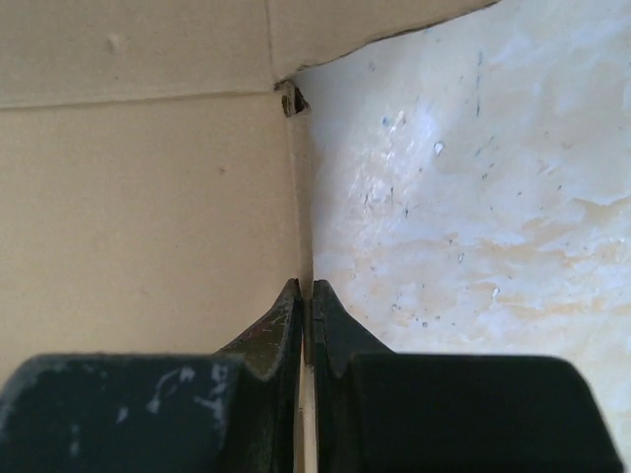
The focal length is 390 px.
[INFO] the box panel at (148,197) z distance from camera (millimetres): 172
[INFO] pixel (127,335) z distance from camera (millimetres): 211
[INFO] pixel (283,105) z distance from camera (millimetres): 154
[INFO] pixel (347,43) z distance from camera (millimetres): 144
